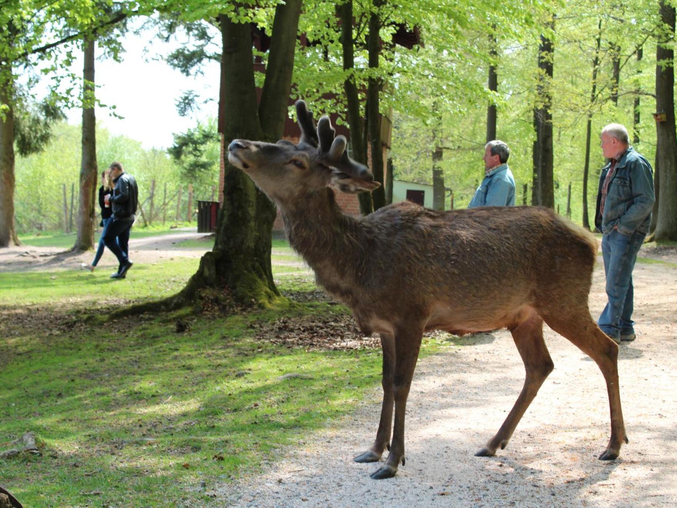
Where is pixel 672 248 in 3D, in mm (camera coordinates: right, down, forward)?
(12157, -195, 27272)

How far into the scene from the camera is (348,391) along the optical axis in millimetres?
7965

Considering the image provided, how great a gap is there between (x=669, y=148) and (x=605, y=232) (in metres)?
22.0

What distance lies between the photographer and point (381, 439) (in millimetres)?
5712

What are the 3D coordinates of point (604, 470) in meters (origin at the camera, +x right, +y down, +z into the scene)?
(1.96, 1.59, 5.52)

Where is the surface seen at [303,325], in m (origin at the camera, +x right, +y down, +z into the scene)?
(-0.54, 1.12, 11.69)

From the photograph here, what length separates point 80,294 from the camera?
15.9 meters

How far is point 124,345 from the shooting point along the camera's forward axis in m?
10.9

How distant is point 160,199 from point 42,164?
1184 centimetres

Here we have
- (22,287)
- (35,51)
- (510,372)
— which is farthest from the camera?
(22,287)

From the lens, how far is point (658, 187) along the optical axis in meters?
32.1

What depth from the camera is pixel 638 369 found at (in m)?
8.72

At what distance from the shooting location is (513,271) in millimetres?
5834

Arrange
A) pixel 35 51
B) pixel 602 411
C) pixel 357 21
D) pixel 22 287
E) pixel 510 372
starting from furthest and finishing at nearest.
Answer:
pixel 357 21, pixel 22 287, pixel 35 51, pixel 510 372, pixel 602 411

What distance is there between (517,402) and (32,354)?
7481 mm

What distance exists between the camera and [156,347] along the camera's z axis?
1062cm

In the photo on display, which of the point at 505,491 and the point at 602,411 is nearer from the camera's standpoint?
the point at 505,491

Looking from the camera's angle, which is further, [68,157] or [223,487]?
[68,157]

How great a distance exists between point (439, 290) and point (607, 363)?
152 cm

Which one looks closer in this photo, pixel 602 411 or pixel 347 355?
pixel 602 411

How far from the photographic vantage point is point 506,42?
32.2 m

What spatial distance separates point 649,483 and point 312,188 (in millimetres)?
3193

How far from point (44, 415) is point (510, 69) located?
2916cm
